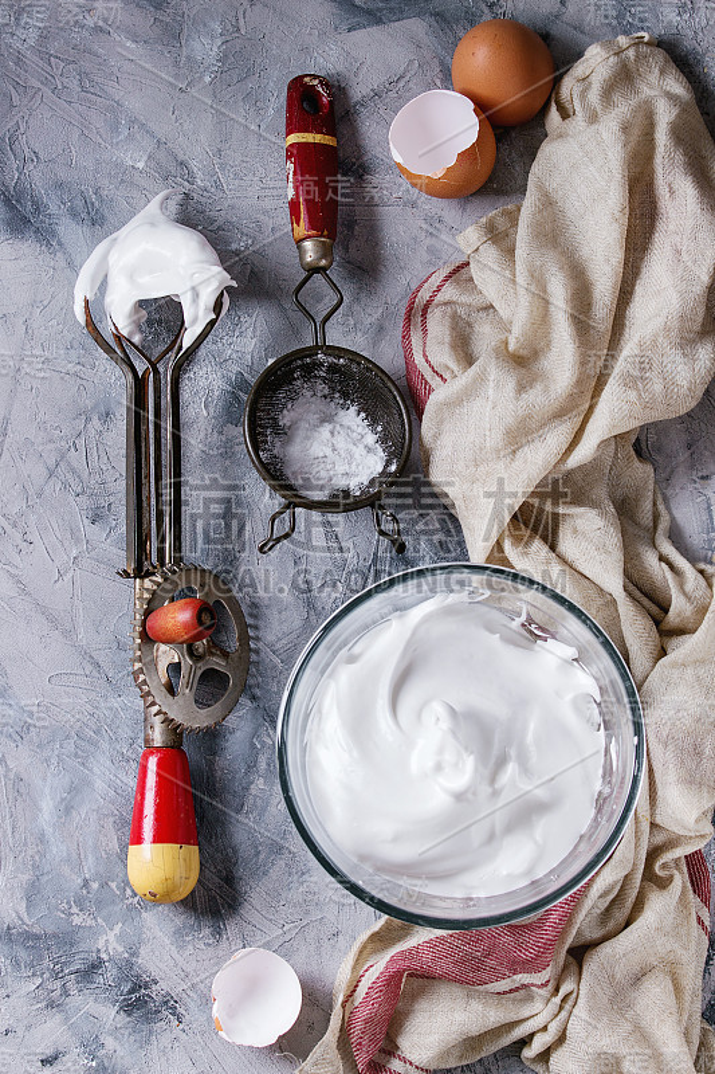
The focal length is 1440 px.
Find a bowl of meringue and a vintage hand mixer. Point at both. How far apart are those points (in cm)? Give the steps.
Bowl of meringue: pixel (460, 745), depth ≈ 59.7 cm
Vintage hand mixer: pixel (171, 619), depth ≈ 64.3 cm
Offset in the image plane ≈ 13.6 cm
Depth offset = 64.3 - 59.7 = 4.6 cm
Distance = √(offset in the image plane² + depth offset²) = √(13.6² + 4.6²) = 14.4 cm
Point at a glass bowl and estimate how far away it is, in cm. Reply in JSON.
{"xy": [514, 606], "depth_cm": 64.2}
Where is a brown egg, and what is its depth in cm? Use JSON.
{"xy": [503, 70], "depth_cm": 67.8}
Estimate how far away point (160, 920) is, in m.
0.691
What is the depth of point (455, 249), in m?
0.711
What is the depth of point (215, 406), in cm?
70.7
